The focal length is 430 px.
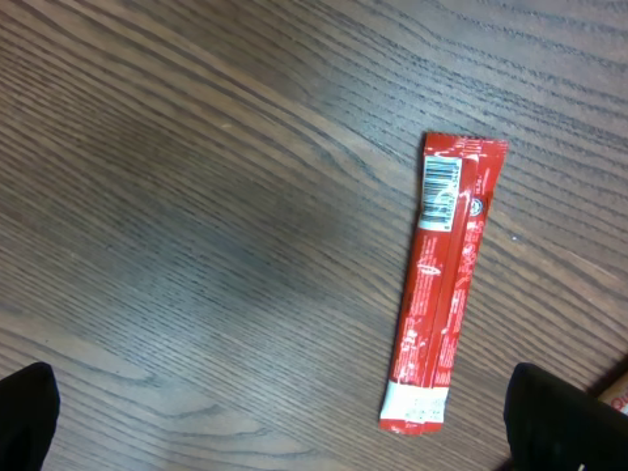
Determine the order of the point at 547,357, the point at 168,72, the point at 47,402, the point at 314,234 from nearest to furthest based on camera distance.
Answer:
the point at 47,402
the point at 168,72
the point at 314,234
the point at 547,357

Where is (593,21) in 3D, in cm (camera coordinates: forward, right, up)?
(18.5, 11.5, 8.9)

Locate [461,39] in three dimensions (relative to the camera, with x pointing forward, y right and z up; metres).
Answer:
(0.185, 0.062, 0.083)

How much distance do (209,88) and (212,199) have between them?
0.05 meters

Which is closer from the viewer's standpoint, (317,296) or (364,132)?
(364,132)

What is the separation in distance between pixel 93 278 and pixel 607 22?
0.26 m

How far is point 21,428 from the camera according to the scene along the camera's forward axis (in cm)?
8.0

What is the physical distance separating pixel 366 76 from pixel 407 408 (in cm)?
16.9

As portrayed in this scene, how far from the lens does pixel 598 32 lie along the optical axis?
0.19 metres

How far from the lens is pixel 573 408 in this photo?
7.5 cm

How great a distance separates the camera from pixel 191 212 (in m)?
0.20

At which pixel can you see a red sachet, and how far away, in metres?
(445,283), 0.209 metres

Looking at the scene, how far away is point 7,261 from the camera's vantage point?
20.5cm

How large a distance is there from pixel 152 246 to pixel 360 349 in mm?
120

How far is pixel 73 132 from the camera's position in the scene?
18.7 centimetres

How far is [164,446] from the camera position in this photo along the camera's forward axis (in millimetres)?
242

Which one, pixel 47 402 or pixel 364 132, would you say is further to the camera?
pixel 364 132

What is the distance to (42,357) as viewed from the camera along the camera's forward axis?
0.729ft
